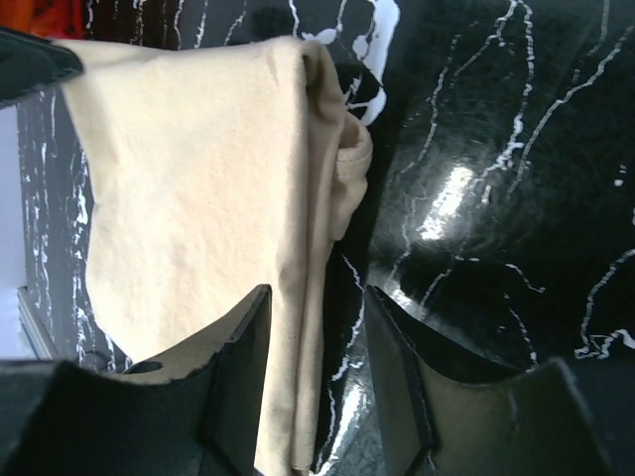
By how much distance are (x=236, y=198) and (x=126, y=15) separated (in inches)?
7.95

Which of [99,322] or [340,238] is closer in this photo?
[340,238]

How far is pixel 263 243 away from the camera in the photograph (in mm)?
162

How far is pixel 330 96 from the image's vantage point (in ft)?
0.446

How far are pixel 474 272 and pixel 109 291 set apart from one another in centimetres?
24.9

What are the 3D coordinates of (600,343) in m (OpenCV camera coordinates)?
(0.082, 0.030, 0.113)

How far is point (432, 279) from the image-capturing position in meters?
0.146

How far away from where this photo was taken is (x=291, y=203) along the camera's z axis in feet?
0.457

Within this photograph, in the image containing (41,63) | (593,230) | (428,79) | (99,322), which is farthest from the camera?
(99,322)

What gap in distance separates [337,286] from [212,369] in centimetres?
10.9

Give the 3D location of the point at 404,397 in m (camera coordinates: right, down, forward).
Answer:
(0.017, 0.032, 0.080)

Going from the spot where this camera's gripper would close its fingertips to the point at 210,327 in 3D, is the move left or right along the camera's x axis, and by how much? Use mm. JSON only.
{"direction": "left", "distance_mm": 27}

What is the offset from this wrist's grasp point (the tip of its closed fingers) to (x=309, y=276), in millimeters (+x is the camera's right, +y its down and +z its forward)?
(-3, -6, 4)

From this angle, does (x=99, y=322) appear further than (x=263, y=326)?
Yes

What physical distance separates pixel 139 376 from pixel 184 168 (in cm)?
14.5

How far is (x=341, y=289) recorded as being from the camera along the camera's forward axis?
0.177 metres

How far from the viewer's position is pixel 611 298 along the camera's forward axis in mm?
109

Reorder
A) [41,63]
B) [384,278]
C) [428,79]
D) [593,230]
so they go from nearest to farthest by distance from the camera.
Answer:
[593,230] → [428,79] → [384,278] → [41,63]

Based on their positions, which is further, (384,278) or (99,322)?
(99,322)

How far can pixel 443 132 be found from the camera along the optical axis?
0.134 metres

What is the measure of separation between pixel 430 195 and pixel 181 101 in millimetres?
120

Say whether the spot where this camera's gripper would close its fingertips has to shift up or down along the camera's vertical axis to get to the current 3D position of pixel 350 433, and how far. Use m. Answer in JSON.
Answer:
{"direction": "down", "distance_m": 0.074}

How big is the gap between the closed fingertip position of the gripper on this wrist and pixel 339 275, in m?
0.029

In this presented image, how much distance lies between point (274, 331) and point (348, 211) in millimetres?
60

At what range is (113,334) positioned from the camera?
283mm

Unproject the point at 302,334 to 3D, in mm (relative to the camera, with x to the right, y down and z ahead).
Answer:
(-8, 39, 164)

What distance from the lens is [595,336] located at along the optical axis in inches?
4.46
